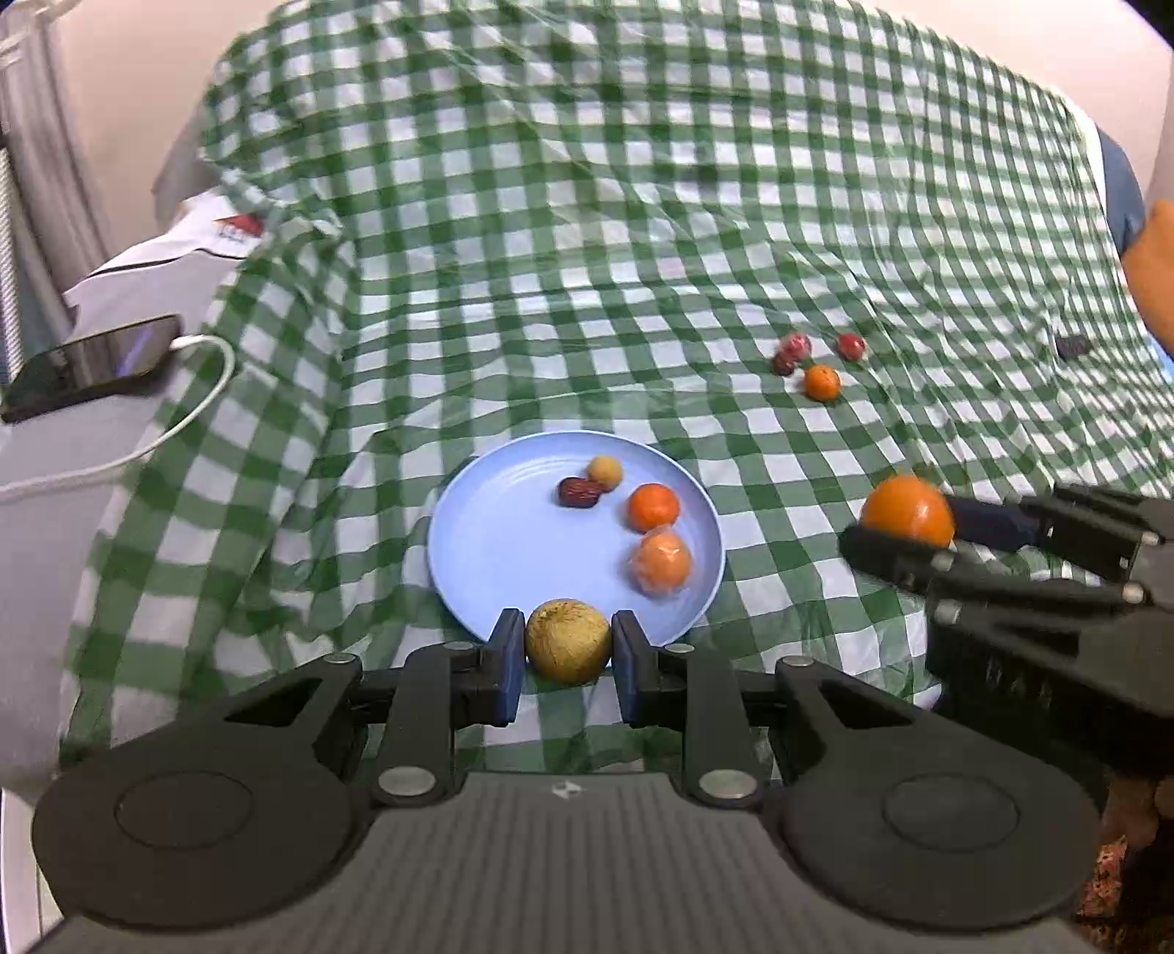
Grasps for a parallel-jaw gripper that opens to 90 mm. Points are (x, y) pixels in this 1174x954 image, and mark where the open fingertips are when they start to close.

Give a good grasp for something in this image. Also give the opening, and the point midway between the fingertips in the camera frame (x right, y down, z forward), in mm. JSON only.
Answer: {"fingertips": [[803, 367], [834, 407]], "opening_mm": 64, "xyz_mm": [246, -101, 496]}

